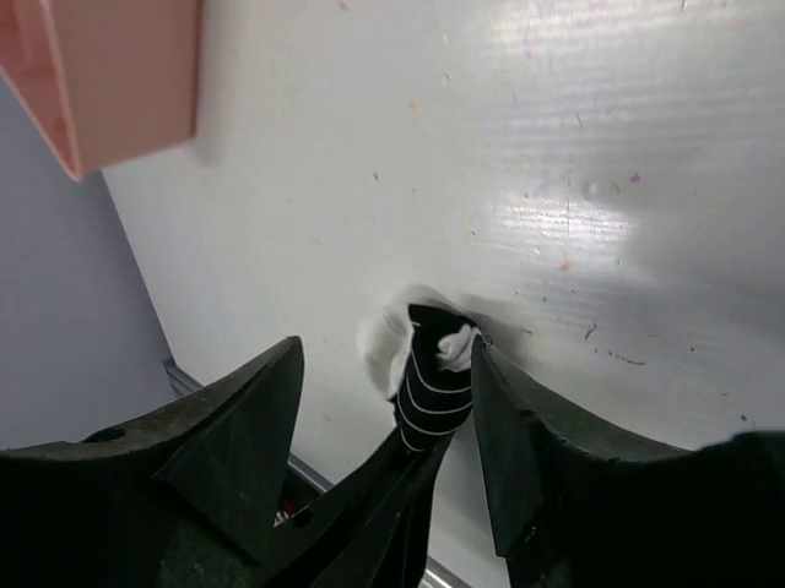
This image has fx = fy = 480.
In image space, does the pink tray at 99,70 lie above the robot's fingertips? Yes.
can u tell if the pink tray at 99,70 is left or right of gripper Left for the pink tray at 99,70.
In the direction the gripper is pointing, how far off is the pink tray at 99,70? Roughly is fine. Close to 0.18m.
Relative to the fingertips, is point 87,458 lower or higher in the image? Point 87,458 is lower in the image.
